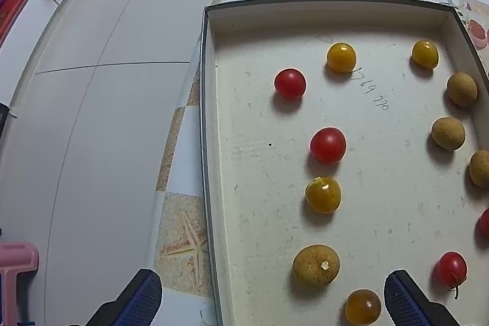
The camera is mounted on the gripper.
What's the z-distance of the yellow cherry tomato @ 323,192 from the camera?
17.1cm
How wide must the gripper open to fit around the yellow cherry tomato @ 323,192?
2.2cm
